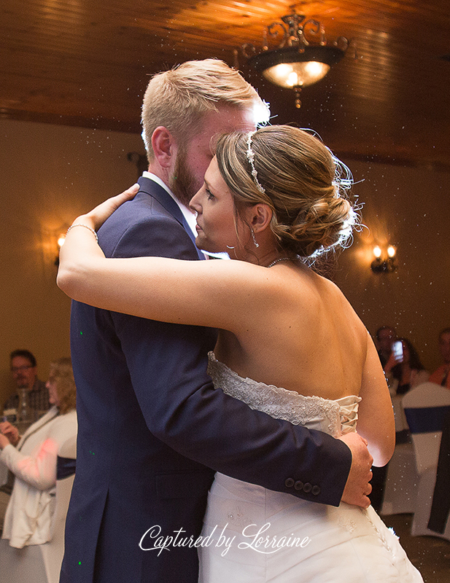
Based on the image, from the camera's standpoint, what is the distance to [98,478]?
1.29 m

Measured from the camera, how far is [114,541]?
1278 mm

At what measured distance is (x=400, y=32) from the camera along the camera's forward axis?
115 inches

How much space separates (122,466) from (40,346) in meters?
1.35

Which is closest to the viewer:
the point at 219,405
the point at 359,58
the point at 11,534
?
the point at 219,405

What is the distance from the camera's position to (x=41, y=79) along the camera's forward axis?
8.04ft

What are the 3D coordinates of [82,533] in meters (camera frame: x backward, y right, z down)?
(-1.31, -0.30, 0.51)

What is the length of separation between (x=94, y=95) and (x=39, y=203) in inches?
19.9

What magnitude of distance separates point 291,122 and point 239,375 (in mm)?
1796

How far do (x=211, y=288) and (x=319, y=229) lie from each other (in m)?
0.27

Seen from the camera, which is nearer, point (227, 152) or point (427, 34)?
point (227, 152)

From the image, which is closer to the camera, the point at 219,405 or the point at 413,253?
the point at 219,405

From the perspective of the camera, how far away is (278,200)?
121 centimetres

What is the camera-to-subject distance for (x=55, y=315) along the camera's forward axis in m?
2.52

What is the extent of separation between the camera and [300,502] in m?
1.22

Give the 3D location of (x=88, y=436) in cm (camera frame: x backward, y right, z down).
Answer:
(-132, -29, 31)

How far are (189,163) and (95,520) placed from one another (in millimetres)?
822

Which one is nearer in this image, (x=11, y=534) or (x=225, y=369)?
(x=225, y=369)

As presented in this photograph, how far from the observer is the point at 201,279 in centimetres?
108

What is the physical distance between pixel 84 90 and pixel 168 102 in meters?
1.18

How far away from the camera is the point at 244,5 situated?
2.69 meters

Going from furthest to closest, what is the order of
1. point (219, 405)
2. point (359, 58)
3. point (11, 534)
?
point (359, 58)
point (11, 534)
point (219, 405)

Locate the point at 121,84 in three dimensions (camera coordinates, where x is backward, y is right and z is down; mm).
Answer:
(-2623, -434, -867)
